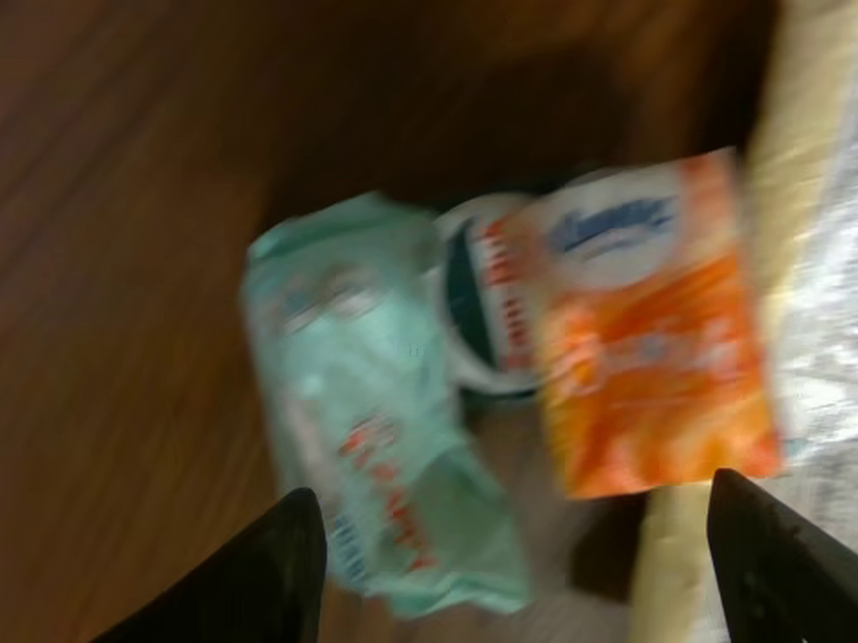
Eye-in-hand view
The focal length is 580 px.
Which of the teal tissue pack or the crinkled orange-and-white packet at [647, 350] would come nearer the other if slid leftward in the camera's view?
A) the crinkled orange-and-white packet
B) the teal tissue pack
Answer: A
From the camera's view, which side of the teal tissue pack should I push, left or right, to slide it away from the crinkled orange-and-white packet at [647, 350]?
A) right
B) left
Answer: A
